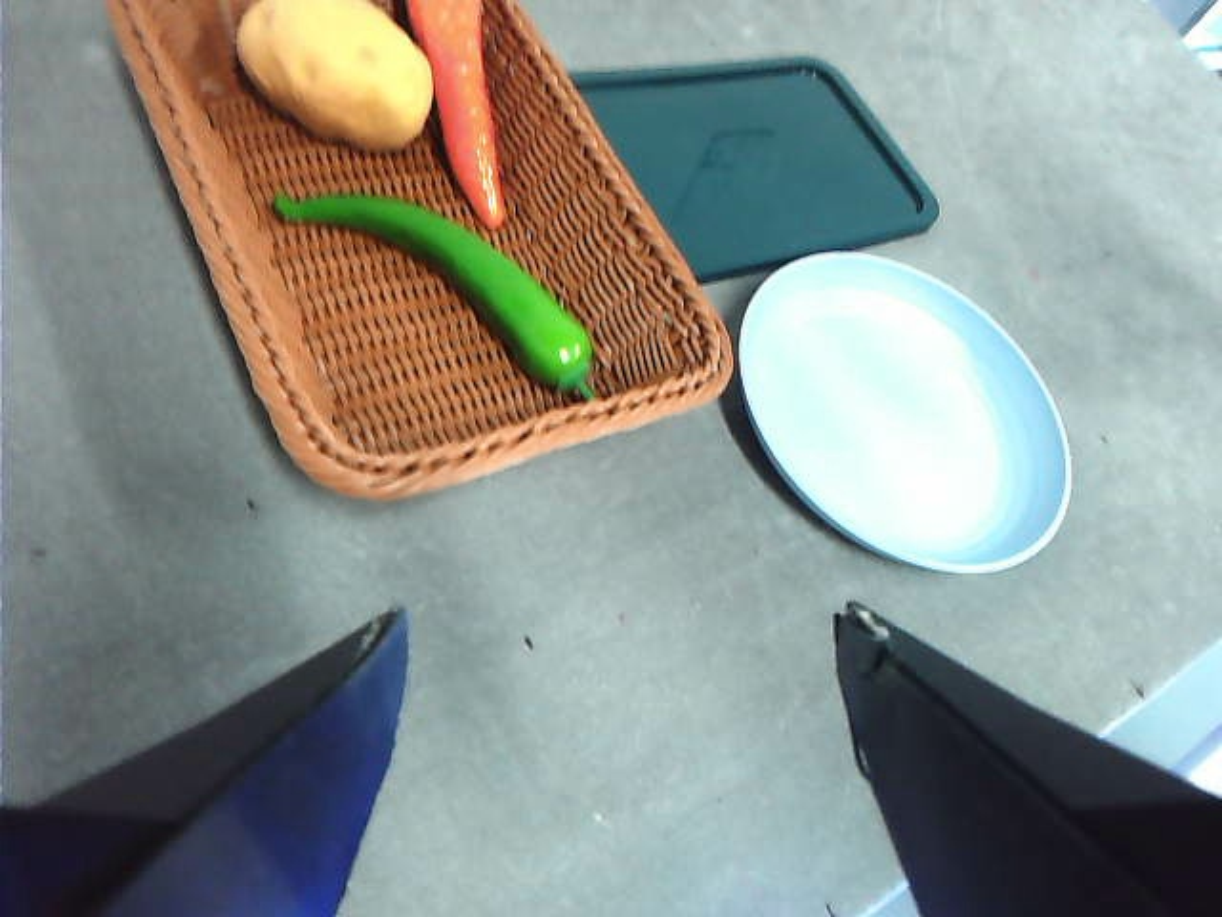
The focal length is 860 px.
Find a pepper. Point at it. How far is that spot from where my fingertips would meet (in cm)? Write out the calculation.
Where the fingertips would meet: pixel (632, 668), depth ≈ 12.3 cm
Pepper: pixel (449, 264), depth ≈ 39.3 cm
Ahead = object depth - fingertip depth = 39.3 - 12.3 = 27.0 cm
Right of the fingertips ≈ -8.0 cm
Down from the fingertips ≈ -11.8 cm
Straight-line distance = sqrt(ahead^2 + right^2 + down^2) = sqrt(27.0^2 + (-8.0)^2 + (-11.8)^2) = 30.5 cm
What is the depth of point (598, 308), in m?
0.420
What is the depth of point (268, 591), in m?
0.329
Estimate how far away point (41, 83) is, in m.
0.407
